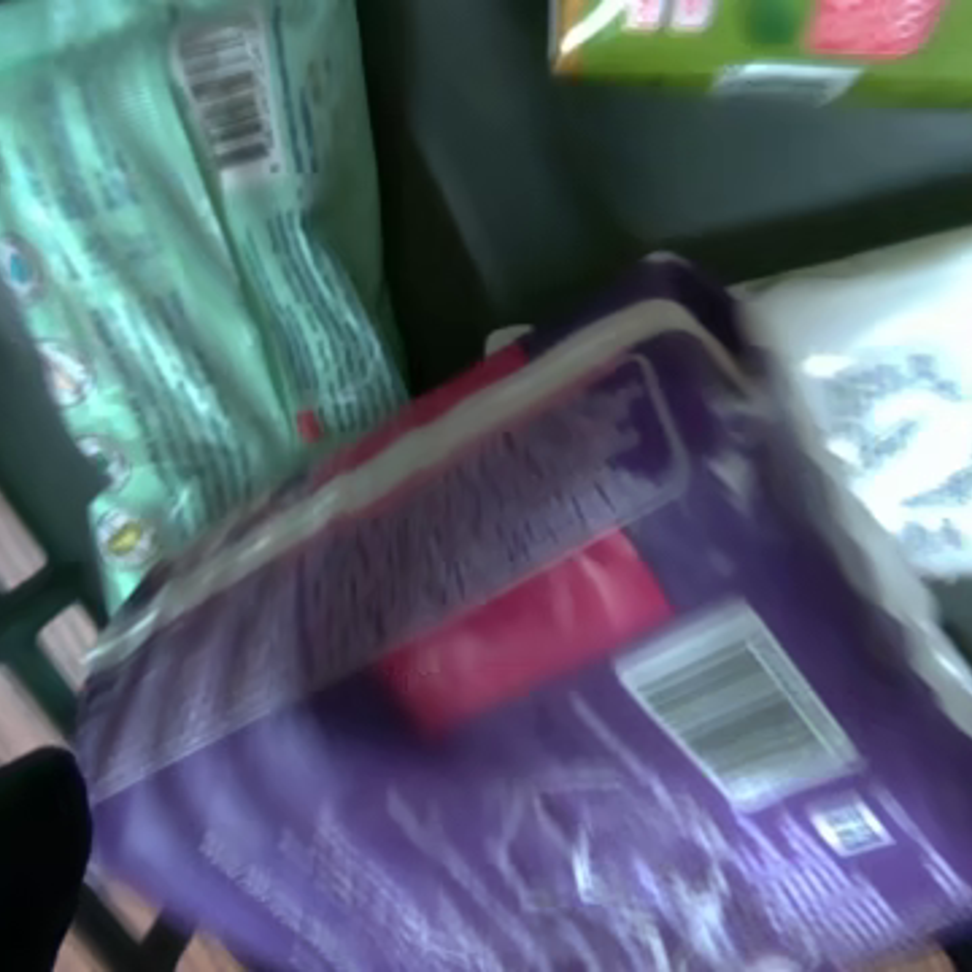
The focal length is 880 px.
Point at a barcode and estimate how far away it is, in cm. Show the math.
Location: (711, 679)
Edges: (685, 749), (792, 671)
Apparent size = sqrt((792 - 685)^2 + (749 - 671)^2) = 132 px
Actual size ≈ 1.7 cm
Depth = focal length * actual size / apparent size = 880 * 1.7 / 132 = 11.3 cm
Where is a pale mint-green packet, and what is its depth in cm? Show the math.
Location: (147, 122)
Edges: (22, 313), (370, 152)
Apparent size = sqrt((370 - 22)^2 + (313 - 152)^2) = 383 px
Actual size ≈ 7.1 cm
Depth = focal length * actual size / apparent size = 880 * 7.1 / 383 = 16.3 cm
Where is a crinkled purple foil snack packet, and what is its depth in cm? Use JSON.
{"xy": [519, 719], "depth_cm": 11.0}
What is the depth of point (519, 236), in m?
0.17
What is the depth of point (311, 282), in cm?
16.0
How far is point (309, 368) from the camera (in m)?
0.17
